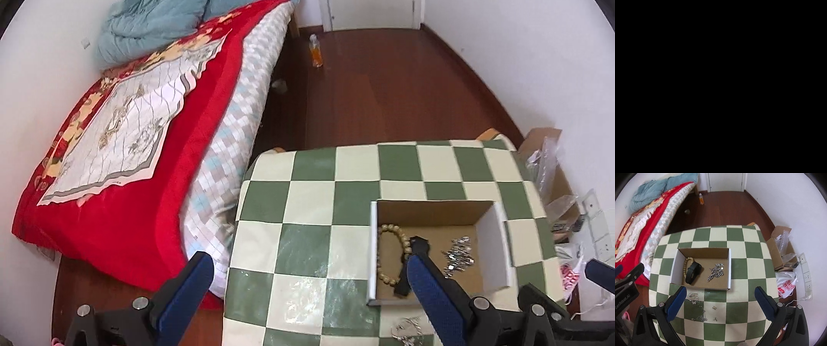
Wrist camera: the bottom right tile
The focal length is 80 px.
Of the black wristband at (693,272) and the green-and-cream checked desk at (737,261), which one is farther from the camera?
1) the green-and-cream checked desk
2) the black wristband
1

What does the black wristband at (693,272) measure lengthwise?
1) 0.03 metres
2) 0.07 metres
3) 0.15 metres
2

